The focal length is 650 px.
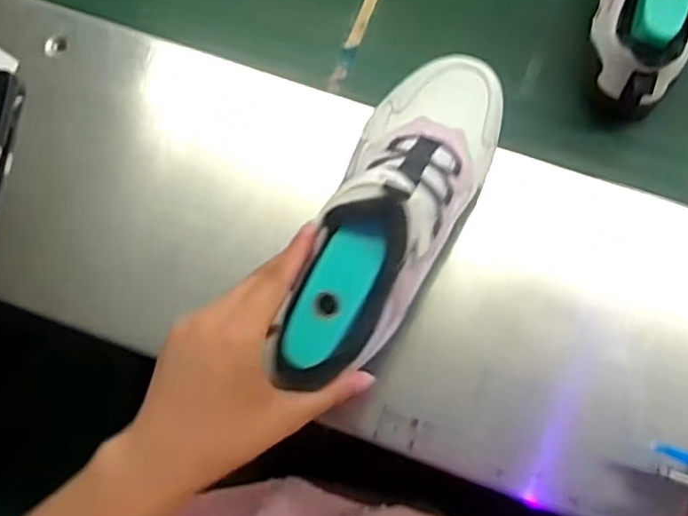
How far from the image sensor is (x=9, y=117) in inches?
20.80

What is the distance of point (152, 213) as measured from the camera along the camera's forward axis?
0.51 metres

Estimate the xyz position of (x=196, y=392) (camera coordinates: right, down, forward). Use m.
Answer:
(-0.073, 0.067, 0.334)

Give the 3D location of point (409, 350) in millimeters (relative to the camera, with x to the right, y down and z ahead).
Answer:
(48, 65, 463)

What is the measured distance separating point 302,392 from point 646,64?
1.026ft

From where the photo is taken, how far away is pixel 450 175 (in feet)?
1.37

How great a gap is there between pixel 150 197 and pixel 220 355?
220mm

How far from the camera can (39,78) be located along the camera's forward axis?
0.54 meters

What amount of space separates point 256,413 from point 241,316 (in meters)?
0.05

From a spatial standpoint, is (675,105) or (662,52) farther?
(675,105)

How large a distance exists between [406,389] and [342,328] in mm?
126

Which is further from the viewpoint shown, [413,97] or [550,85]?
[550,85]

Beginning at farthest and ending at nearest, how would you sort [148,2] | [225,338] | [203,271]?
[148,2], [203,271], [225,338]

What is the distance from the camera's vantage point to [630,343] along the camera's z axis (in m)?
0.45

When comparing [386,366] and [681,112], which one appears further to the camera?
[681,112]

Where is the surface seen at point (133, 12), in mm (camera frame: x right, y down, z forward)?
(-187, -220, 585)

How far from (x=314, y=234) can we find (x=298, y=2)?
283mm

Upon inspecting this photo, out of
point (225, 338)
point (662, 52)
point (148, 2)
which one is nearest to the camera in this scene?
point (225, 338)

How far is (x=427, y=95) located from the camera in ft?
1.49

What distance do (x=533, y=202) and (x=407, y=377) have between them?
0.17m

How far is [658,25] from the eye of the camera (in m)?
0.40

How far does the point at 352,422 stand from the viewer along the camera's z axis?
1.500ft

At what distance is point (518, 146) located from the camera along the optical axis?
1.737 ft
